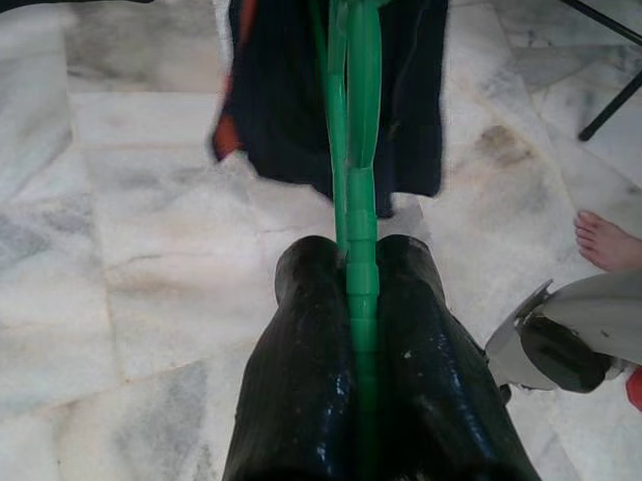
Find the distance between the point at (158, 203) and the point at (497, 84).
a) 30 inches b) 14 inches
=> a
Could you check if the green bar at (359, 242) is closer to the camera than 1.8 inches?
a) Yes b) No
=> b
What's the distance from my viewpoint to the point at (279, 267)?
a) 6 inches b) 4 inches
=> b
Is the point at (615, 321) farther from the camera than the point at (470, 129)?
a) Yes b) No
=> b
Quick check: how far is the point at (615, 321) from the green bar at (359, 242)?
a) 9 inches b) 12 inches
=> b
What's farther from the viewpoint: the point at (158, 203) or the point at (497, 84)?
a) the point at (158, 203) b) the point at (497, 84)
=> b
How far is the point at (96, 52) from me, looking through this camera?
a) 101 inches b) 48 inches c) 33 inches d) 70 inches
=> c
